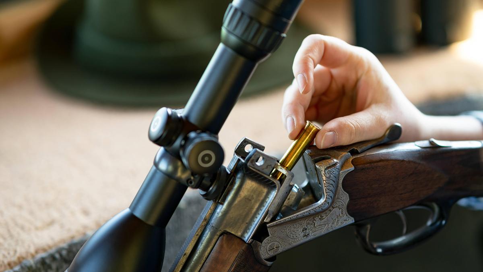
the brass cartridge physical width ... 1.0 centimeters
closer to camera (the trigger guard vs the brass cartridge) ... the brass cartridge
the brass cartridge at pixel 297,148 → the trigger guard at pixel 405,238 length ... 15.6 centimeters
